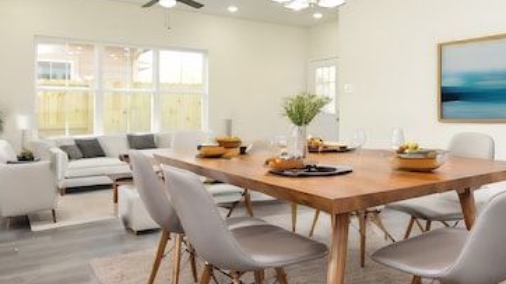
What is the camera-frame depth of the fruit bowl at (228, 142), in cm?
252.9
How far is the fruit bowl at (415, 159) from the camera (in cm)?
188.9
